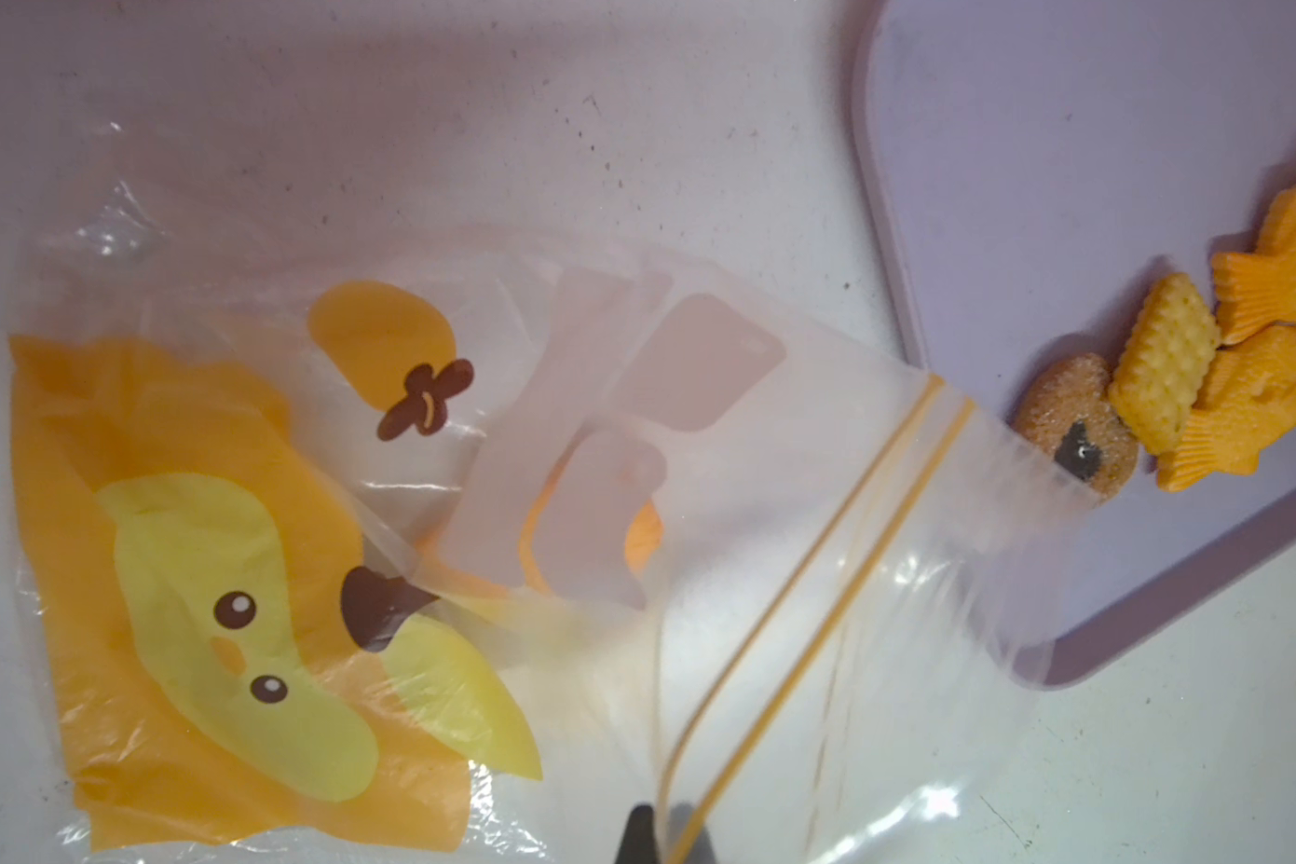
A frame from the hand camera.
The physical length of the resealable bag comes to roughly 31.1 cm.
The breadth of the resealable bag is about 16.9 cm.
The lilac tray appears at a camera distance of 18.8 cm.
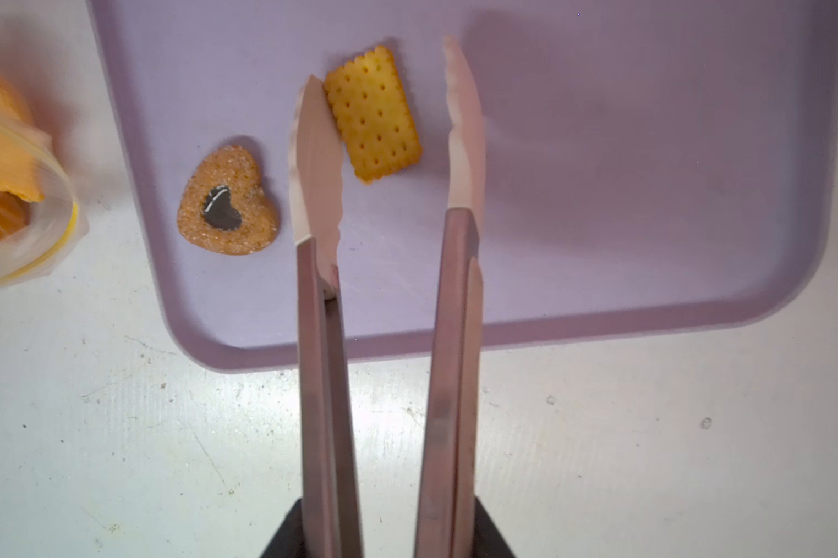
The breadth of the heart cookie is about 4.9 cm.
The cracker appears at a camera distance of 17.2 cm.
